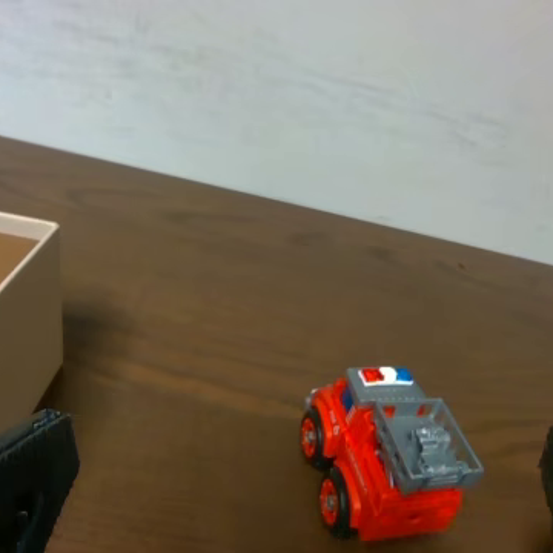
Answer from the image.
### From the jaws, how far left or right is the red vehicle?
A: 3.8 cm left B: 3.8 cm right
B

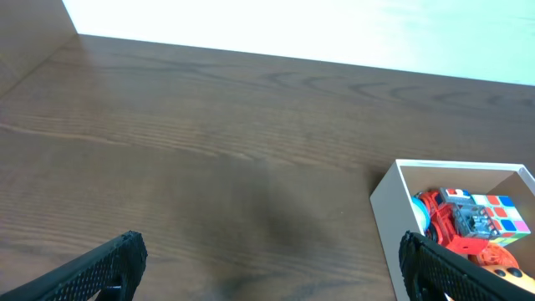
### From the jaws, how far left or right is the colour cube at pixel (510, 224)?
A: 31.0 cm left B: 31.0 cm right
B

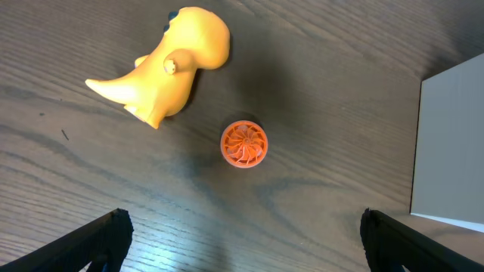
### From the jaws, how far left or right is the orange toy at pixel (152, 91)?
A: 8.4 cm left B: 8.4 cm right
A

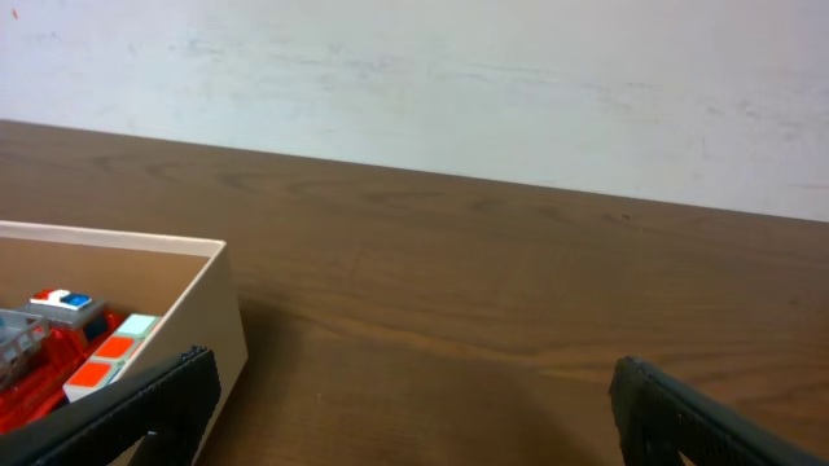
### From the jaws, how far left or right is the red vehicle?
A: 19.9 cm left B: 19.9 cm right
A

